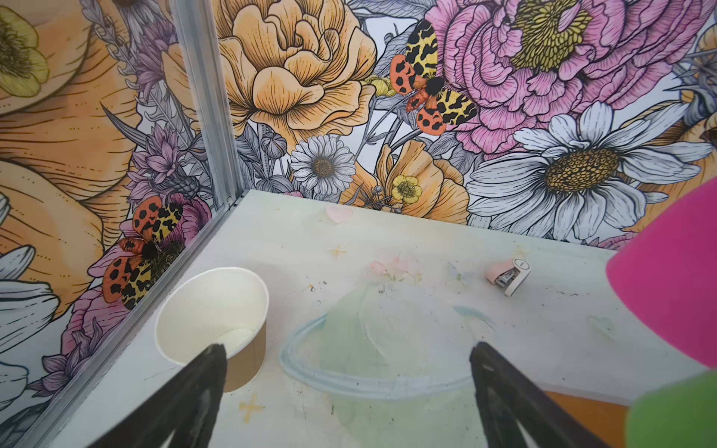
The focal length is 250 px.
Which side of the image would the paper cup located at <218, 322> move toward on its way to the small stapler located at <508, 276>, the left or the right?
right
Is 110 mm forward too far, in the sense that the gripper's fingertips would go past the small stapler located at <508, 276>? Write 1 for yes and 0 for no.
0
